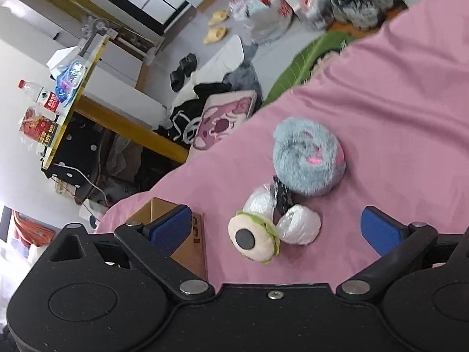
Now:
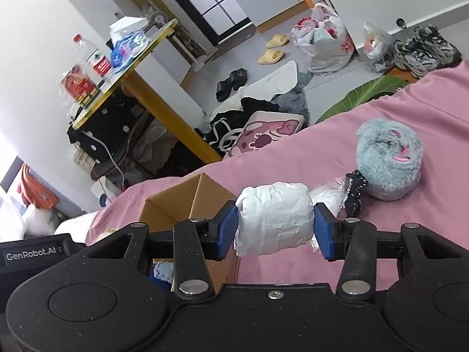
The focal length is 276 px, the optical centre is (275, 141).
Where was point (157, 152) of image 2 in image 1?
[129, 158]
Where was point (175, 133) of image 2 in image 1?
[138, 141]
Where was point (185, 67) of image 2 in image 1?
[137, 64]
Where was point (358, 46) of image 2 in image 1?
[295, 8]
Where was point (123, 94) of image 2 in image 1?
[82, 116]
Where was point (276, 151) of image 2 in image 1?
[217, 155]
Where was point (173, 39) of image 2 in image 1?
[118, 41]
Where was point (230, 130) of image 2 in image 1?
[189, 121]
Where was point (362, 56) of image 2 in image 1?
[300, 16]
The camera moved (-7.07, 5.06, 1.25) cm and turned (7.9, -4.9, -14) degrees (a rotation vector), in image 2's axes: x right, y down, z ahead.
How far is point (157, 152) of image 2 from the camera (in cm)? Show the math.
Match in image 1: (129, 158)
Lens distortion: too large to triangulate
Estimated depth ~ 152.9 cm
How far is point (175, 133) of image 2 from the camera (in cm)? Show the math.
Match in image 1: (138, 141)
Lens distortion: too large to triangulate
Estimated depth ~ 105.9 cm
